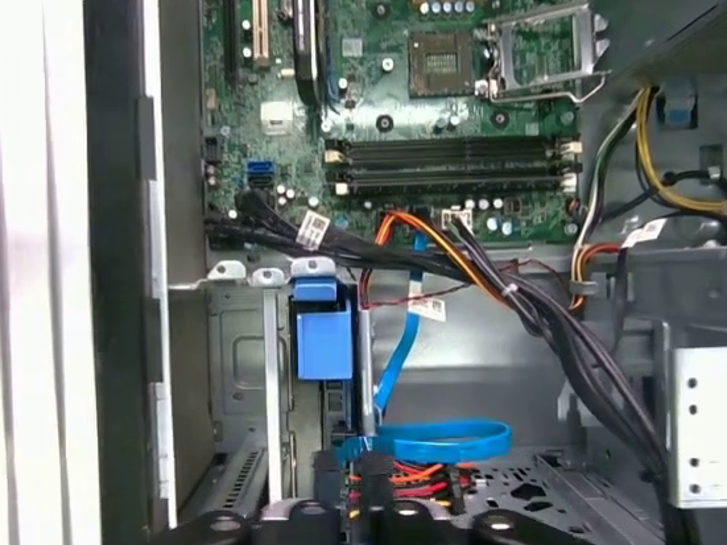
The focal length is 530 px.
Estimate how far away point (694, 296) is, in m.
0.233
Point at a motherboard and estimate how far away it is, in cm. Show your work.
Position in the image: (352, 103)
Edge pixels: (203, 98), (571, 98)
Apparent span = 571 - 203 = 368 px
True span ≈ 24.0 cm
Depth = focal length · true span / apparent span = 530 · 24.0 / 368 = 34.6 cm
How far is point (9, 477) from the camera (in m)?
0.377
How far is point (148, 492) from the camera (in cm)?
19.5
